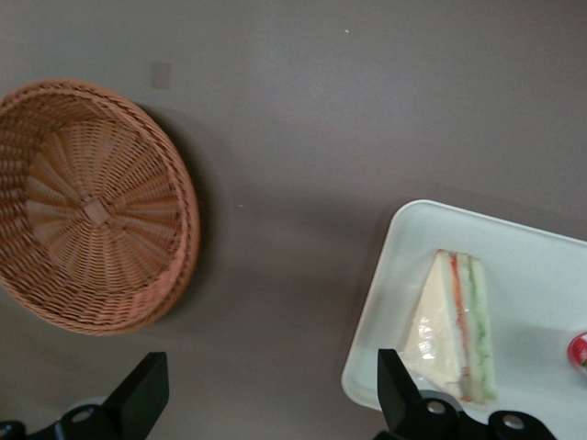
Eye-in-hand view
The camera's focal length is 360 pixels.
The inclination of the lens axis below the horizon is 76°.
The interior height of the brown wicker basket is 5 cm.
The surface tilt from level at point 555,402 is 1°.
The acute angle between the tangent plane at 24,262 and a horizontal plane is 60°.
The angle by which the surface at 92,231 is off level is 3°.
